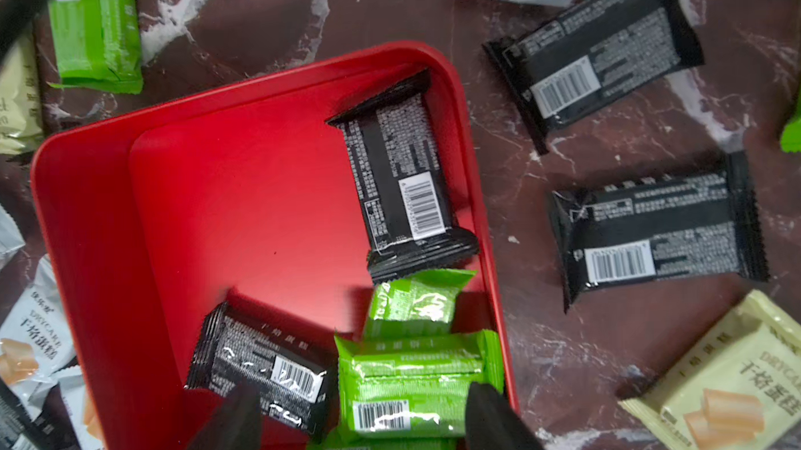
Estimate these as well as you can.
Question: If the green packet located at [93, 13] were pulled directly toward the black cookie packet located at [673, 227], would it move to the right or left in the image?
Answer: right

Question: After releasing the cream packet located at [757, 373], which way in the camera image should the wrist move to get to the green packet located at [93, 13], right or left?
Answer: left

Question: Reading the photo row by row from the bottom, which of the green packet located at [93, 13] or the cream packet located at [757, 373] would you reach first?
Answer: the cream packet

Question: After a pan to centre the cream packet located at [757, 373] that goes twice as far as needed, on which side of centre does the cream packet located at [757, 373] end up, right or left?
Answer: left

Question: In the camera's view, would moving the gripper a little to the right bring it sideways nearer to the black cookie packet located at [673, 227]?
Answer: yes

